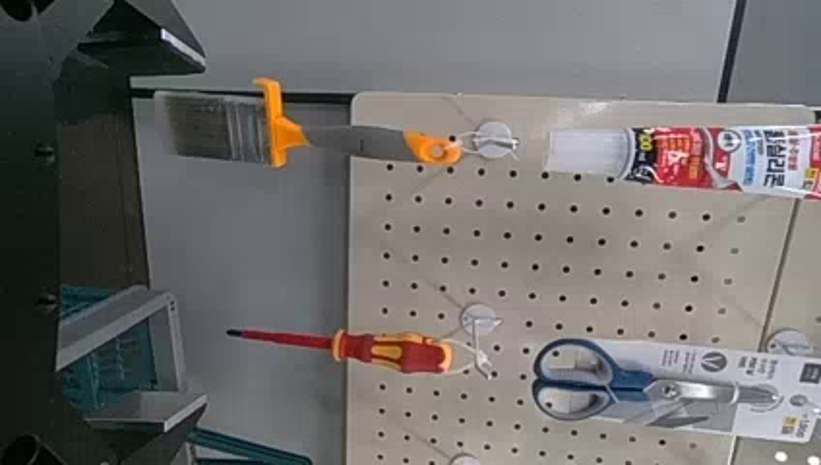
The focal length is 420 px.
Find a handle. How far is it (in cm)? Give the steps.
Position in the image: (409, 353)
Edges: (333, 349), (451, 355)
Apparent span = sqrt((451 - 333)^2 + (355 - 349)^2) = 118 px
Real span ≈ 9.8 cm
Distance = focal length * real span / apparent span = 420 * 9.8 / 118 = 34.9 cm
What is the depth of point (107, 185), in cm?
45.1
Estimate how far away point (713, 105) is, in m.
0.356
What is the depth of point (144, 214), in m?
0.479
